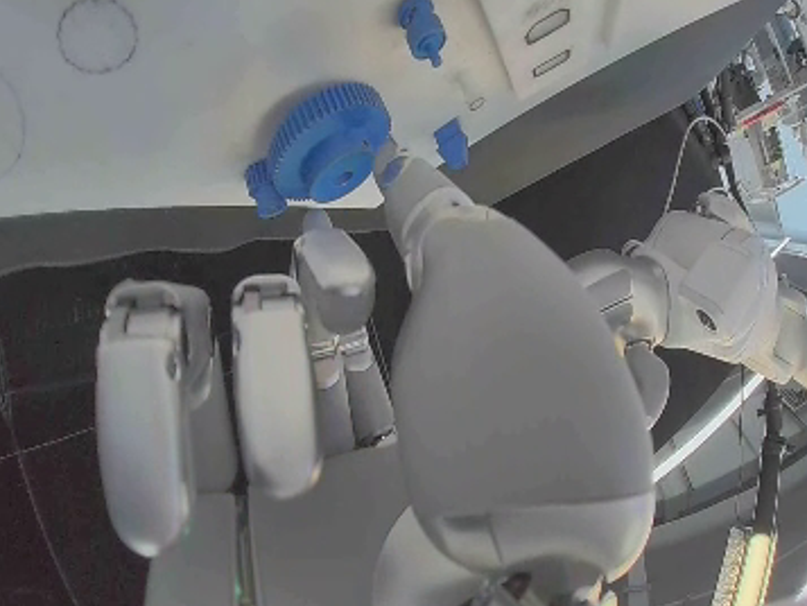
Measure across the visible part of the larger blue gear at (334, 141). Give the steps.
Actual size ~ 5.9 cm
Endpoints: (270, 173), (388, 115)
Size in the image = sqrt((388 - 270)**2 + (173 - 115)**2) = 131 px
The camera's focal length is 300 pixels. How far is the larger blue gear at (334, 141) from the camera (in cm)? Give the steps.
Depth = focal length * actual size / size in the image = 300 * 5.9 / 131 = 13.5 cm
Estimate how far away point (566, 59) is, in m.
0.155
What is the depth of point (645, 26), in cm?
14.1
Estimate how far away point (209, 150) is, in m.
0.123
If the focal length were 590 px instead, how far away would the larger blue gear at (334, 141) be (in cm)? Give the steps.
Depth = focal length * actual size / size in the image = 590 * 5.9 / 131 = 26.6 cm
